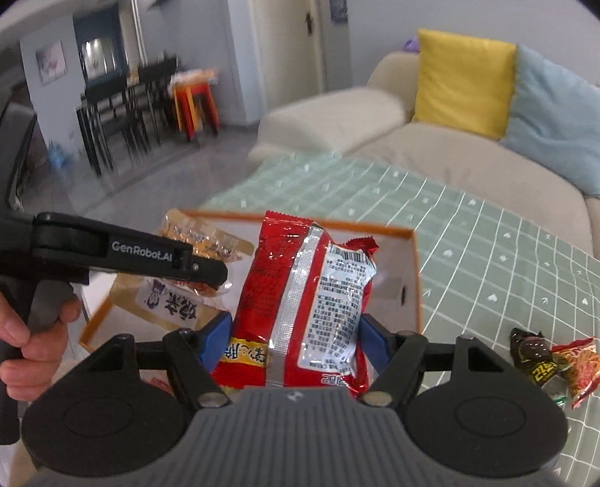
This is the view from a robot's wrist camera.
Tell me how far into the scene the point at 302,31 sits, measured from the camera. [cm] ~208.1 centimetres
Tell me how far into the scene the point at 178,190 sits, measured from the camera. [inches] ~63.1 inches
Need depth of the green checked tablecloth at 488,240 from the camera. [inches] ~16.3 inches
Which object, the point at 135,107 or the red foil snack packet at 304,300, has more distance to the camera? The point at 135,107
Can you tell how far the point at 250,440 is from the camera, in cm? ~4.3 centimetres
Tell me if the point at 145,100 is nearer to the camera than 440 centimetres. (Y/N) Y
